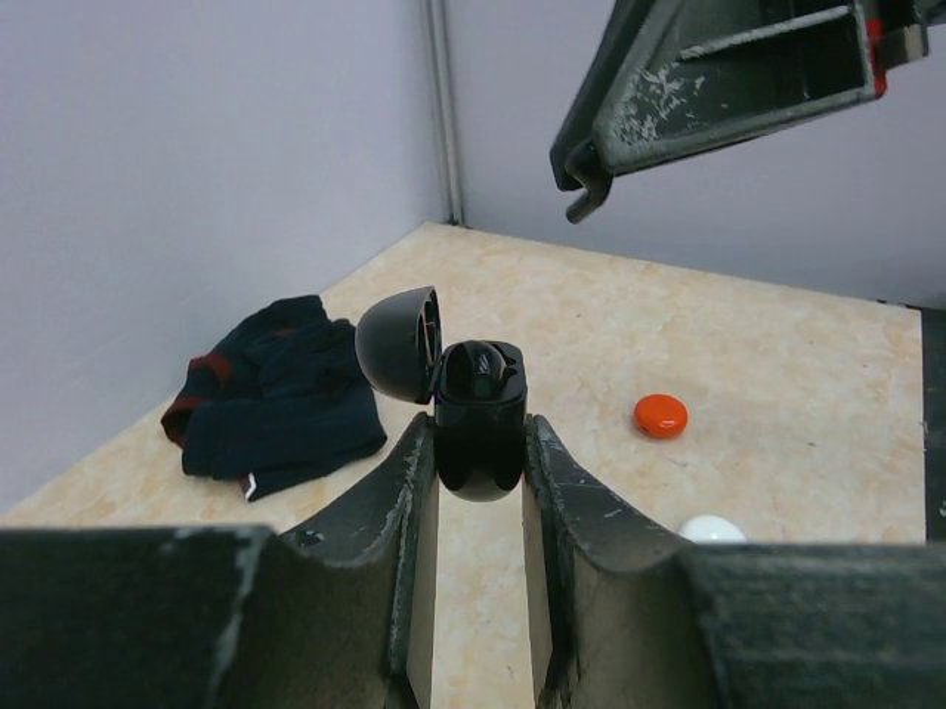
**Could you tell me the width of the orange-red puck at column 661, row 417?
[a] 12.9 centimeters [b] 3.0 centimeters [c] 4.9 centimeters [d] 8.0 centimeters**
c

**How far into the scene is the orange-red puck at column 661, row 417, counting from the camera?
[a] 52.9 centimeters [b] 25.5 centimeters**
a

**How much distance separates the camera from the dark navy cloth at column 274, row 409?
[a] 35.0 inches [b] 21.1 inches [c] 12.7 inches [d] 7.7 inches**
b

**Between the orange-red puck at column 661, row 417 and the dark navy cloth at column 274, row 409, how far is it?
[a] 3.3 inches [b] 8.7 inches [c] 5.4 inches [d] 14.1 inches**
d

